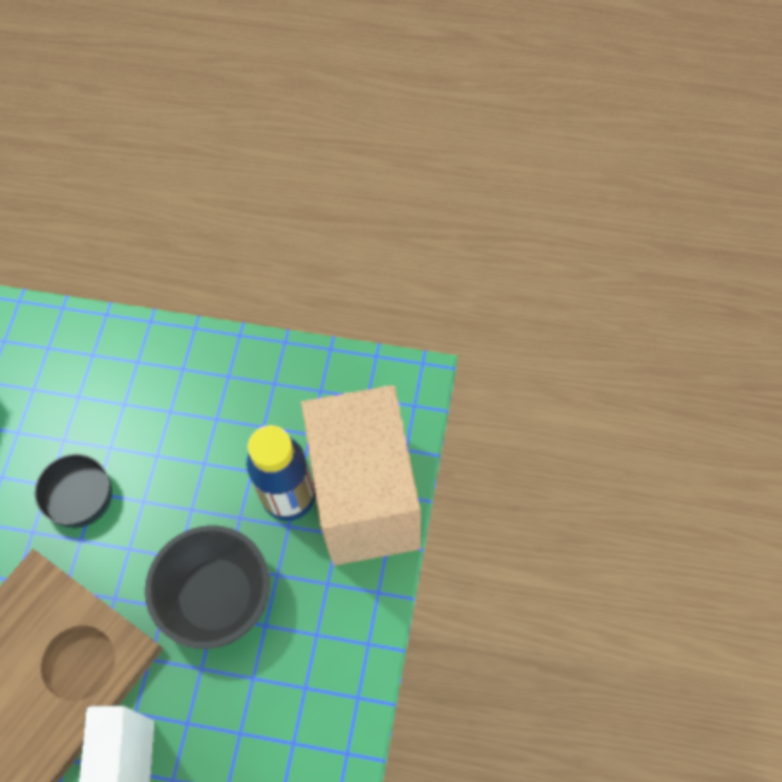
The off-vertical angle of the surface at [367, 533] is 0 degrees.
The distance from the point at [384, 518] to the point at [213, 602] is 0.166 m.
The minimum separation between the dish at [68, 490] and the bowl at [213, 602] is 0.067 m.
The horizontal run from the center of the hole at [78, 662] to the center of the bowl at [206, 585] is 0.109 m.
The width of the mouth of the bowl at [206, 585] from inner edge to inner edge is 0.084 m.
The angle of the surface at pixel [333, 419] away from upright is 90 degrees.
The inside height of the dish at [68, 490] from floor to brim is 0.017 m.
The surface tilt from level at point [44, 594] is 0 degrees.
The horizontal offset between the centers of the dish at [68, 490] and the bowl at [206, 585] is 0.142 m.
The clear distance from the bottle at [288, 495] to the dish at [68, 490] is 0.117 m.
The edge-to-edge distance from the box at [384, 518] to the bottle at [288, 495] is 0.004 m.
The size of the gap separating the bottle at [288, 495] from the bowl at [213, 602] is 0.029 m.
